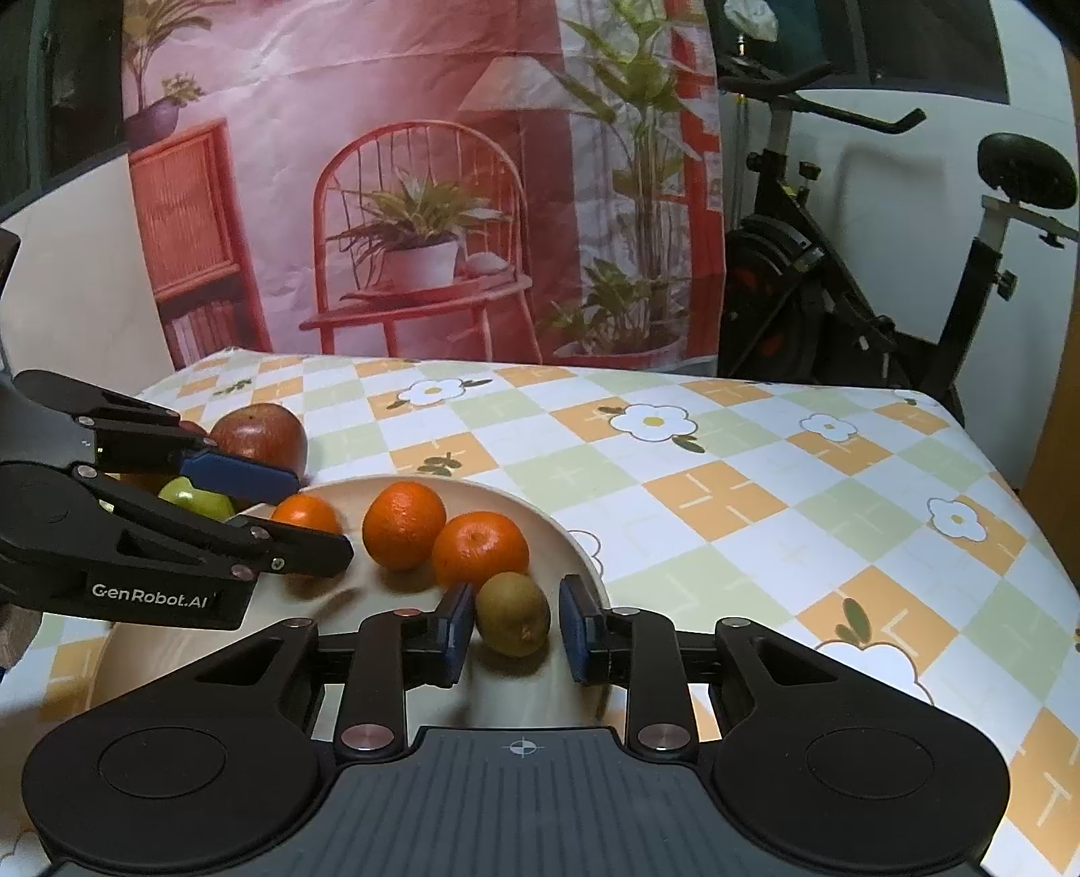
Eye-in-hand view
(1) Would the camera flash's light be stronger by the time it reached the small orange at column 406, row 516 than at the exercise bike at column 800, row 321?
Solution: yes
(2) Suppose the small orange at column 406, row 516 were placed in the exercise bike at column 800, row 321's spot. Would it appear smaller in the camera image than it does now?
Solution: yes
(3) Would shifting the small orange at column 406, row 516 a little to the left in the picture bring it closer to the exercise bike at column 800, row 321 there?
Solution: no
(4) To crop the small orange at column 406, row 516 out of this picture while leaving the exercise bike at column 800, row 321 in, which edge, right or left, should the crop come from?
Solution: left
